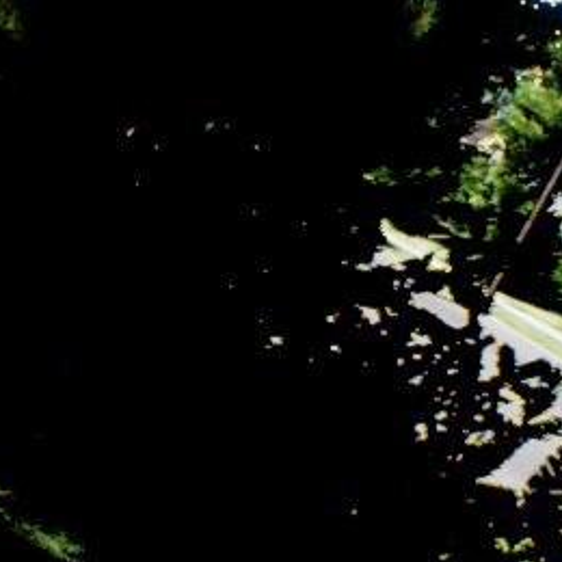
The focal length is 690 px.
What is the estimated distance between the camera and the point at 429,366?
85.8 inches

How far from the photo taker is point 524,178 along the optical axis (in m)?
26.9

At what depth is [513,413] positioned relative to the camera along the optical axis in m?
13.1

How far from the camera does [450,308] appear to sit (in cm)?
2019

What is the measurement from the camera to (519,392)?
4.00 m
